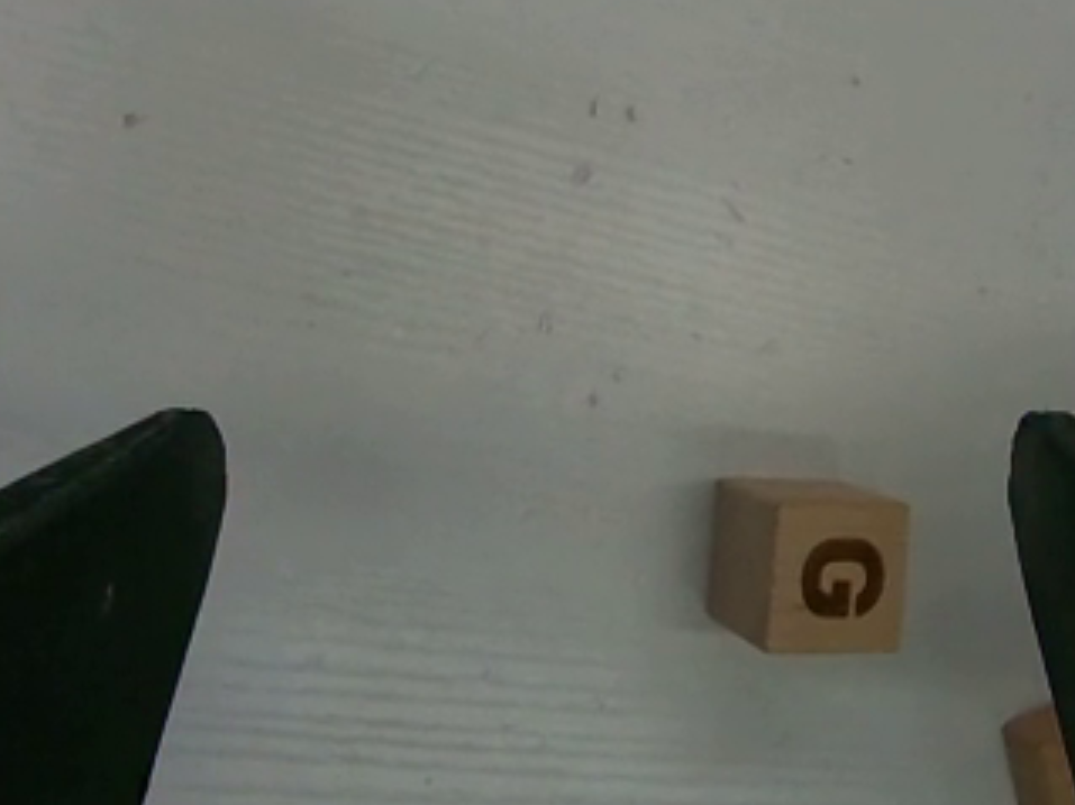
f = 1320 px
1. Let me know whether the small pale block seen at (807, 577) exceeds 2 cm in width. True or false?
True.
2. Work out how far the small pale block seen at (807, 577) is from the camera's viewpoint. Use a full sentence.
From where the picture was taken, the small pale block seen at (807, 577) is about 25 cm away.
